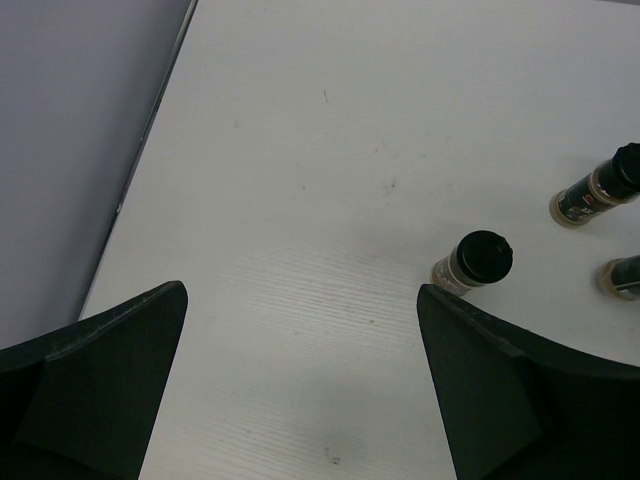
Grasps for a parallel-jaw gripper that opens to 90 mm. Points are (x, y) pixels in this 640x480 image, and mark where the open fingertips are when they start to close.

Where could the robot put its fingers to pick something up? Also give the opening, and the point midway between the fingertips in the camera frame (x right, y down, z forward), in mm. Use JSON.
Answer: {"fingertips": [[448, 234], [497, 296]], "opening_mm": 62, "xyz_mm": [127, 15, 316]}

